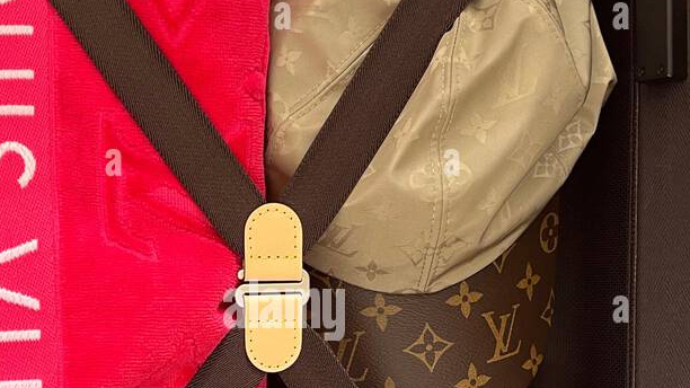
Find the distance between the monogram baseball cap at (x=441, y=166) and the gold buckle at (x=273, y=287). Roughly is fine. The distance is about 88 mm.
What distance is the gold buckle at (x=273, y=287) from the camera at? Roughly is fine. Roughly 663 mm from the viewpoint.
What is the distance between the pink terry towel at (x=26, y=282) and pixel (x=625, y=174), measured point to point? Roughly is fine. About 285 mm.
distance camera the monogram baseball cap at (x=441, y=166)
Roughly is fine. Depth: 672 mm.
